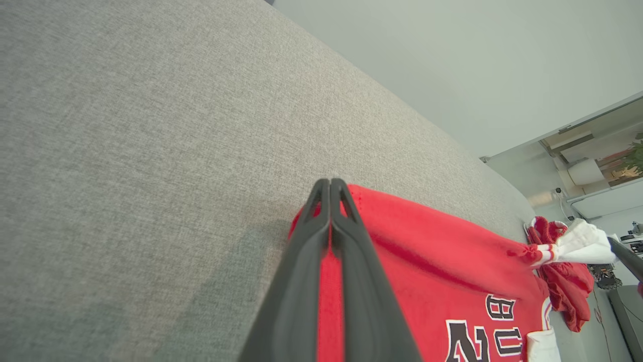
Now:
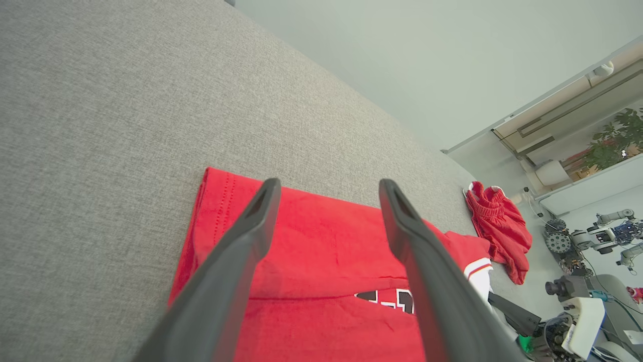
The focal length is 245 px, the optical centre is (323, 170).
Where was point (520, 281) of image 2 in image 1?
[577, 329]
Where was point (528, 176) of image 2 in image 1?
[560, 174]
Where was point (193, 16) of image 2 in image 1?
[249, 46]
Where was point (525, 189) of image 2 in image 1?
[557, 190]
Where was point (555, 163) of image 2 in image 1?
[590, 162]
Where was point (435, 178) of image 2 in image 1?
[499, 217]
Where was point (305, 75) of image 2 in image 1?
[369, 106]
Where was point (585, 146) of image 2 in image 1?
[626, 146]
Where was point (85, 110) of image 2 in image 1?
[136, 223]
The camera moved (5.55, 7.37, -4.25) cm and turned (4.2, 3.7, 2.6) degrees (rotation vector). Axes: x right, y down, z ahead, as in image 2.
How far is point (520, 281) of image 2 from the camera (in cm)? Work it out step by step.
Match in image 1: (577, 329)
Lens distortion: too large to triangulate
Estimated depth ≈ 43.6 cm
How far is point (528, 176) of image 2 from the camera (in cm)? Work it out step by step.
Match in image 1: (560, 174)
Lens distortion: too large to triangulate
Estimated depth ≈ 354.1 cm
